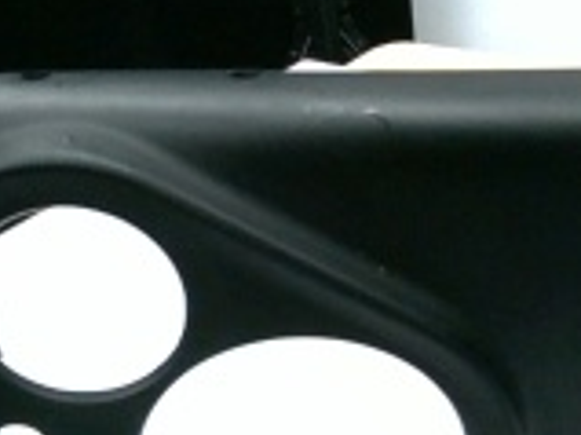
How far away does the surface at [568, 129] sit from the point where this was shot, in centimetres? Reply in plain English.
6.6 centimeters or so.
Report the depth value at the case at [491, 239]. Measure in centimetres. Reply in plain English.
I'd estimate 6.9 centimeters.
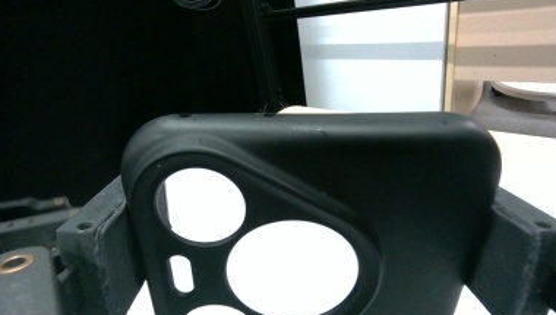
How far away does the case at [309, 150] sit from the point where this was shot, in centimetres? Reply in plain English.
6.5 centimeters or so.
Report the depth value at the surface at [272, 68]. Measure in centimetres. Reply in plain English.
I'd estimate 156.1 centimeters.
